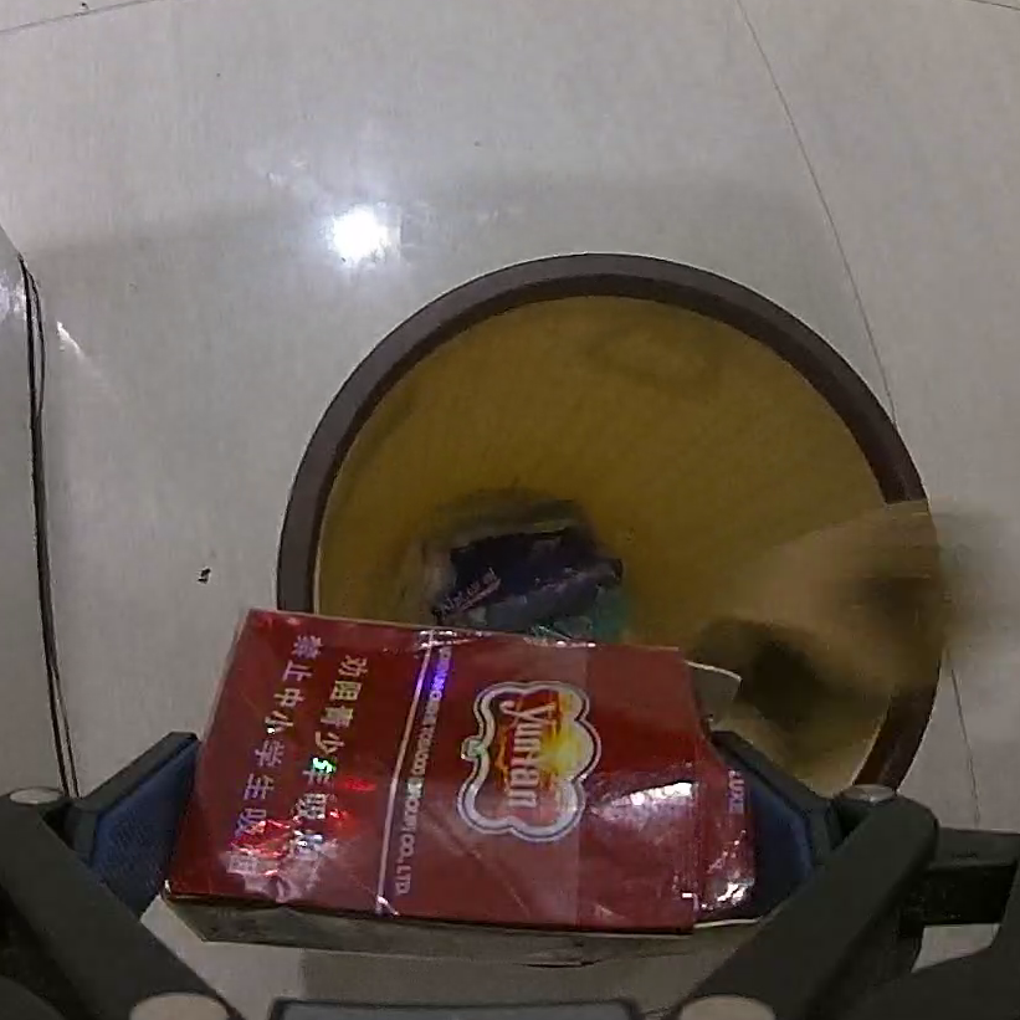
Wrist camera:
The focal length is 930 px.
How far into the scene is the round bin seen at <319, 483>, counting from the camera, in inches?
Approx. 12.0 inches.
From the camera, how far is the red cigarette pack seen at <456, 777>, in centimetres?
Approx. 12.6 centimetres.
